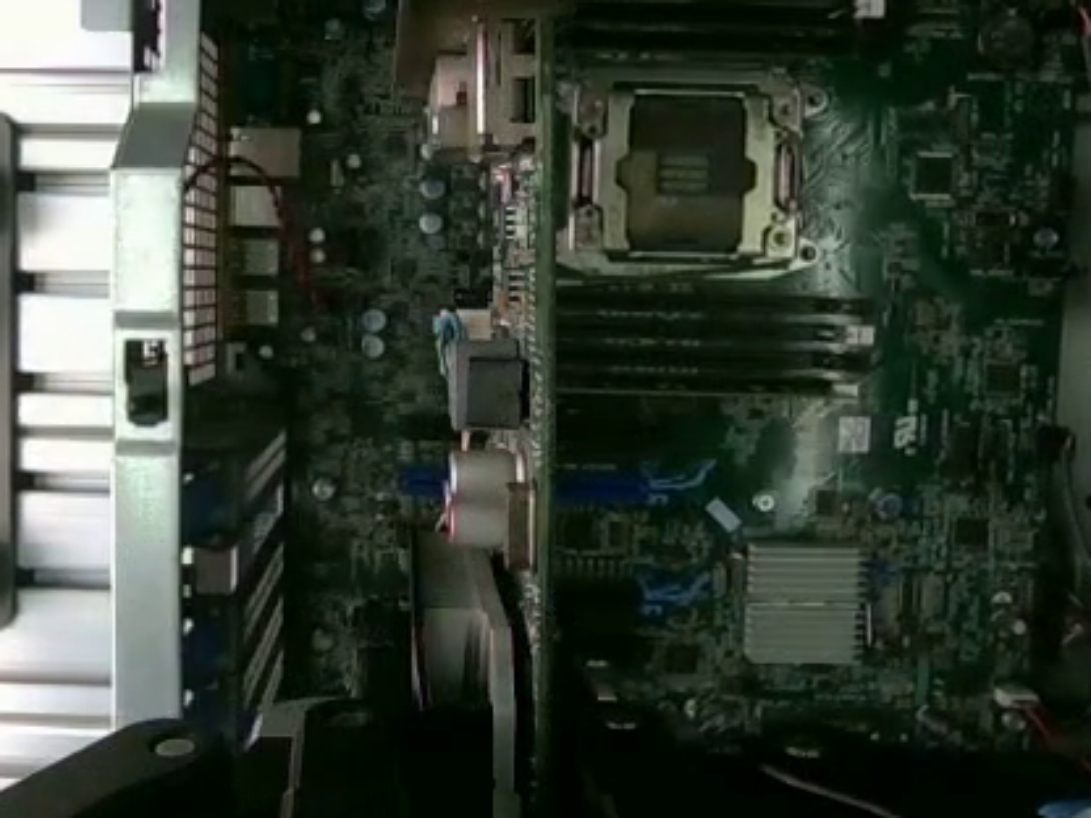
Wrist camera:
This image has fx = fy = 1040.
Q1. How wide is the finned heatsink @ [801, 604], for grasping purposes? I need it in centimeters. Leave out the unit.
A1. 4.3

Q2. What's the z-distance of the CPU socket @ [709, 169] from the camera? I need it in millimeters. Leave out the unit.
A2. 375

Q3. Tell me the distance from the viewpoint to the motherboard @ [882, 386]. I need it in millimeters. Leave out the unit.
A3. 382

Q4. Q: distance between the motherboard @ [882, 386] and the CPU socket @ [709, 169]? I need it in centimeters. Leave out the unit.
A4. 10.4

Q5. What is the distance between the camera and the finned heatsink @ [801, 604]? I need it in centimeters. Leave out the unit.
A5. 38.2

